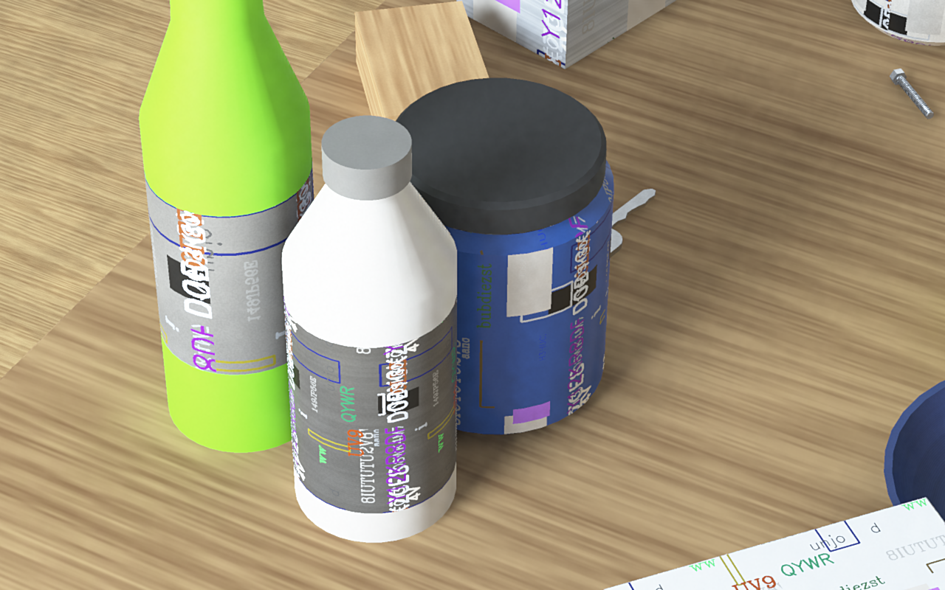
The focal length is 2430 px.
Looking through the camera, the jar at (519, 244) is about 86.6 cm away.
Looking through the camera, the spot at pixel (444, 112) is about 89.7 cm away.
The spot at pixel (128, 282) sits 99.9 cm from the camera.
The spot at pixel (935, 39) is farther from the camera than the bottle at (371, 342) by 29.9 cm.
